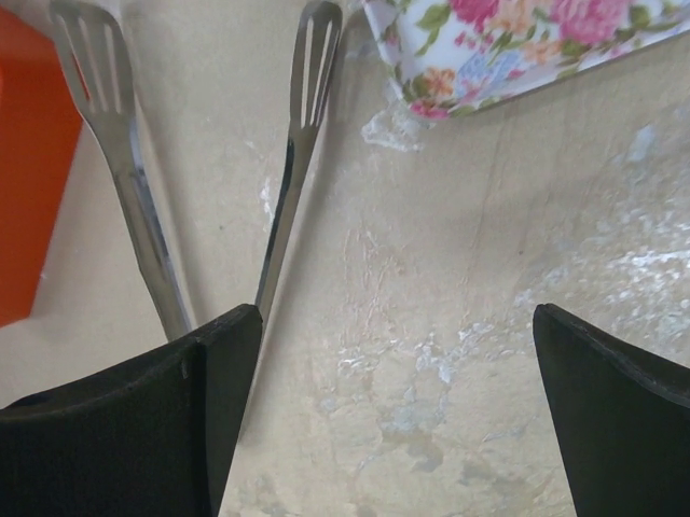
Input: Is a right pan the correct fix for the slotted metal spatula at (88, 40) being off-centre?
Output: No
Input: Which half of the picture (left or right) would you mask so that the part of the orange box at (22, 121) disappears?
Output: Left
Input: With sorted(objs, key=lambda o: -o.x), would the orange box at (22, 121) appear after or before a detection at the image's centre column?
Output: After
